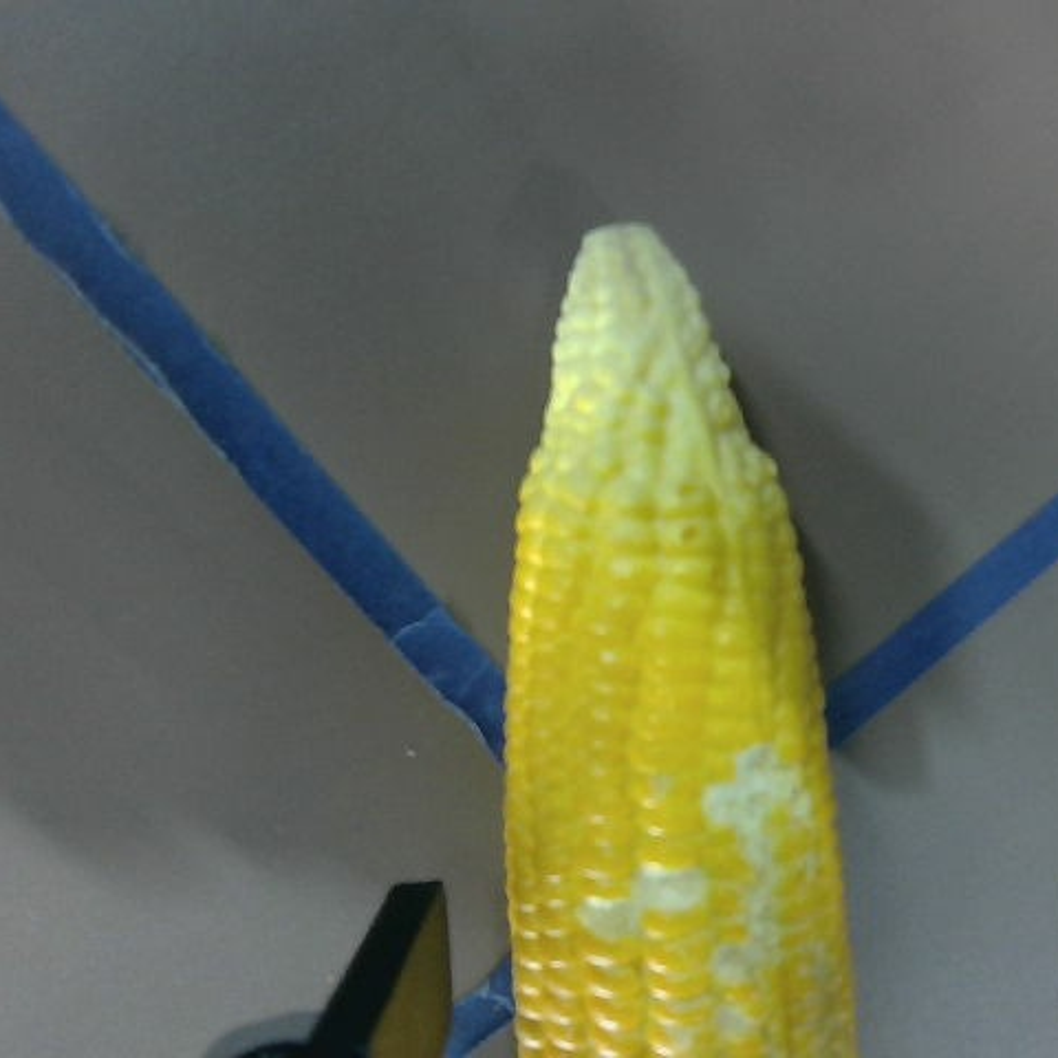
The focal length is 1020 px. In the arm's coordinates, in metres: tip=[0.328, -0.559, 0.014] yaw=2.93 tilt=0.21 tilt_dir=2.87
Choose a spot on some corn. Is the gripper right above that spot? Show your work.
Corn: at (677, 920)
Where the gripper would land: (750, 899)
Error right in the picture ≈ -0.017 m
Error up in the picture ≈ 0.014 m (measured parallel to the ground, though from here the point appears below the landing spot)
Picture right, in the arm's axes = (cos(yaw), sin(yaw)) = (cos(2.93), sin(2.93)) = (-0.978, 0.210)
Picture up, in the arm's axes = (-sin(yaw), cos(yaw)) = (-0.210, -0.978)
Move = error right × picture right + error up × picture up = -0.017 × (-0.978, 0.210) + 0.014 × (-0.210, -0.978) = (0.014, -0.017) m
New position = tip + move = (0.328, -0.559) + (0.014, -0.017) = (0.342, -0.576) m
Distance to move = √(0.014² + (-0.017)²) = 0.022 m
Lined up (within 0.02 m)? 0.022 ≥ 0.02, so no
